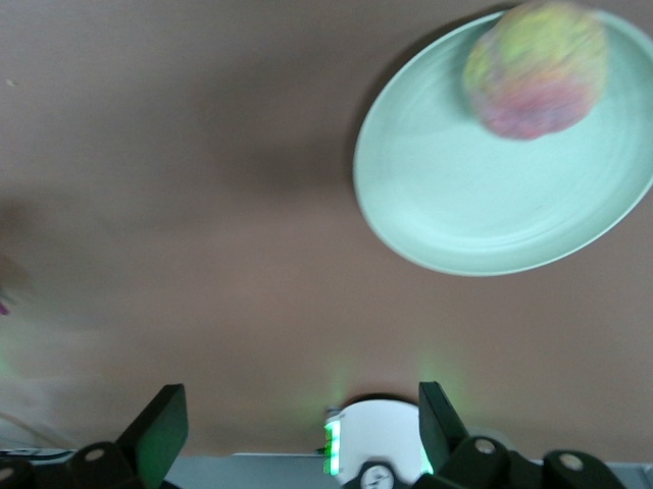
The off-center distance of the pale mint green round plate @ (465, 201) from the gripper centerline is 0.132 metres right.
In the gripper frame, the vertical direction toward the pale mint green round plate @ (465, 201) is up.
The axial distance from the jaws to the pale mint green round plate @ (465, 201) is 0.188 metres.
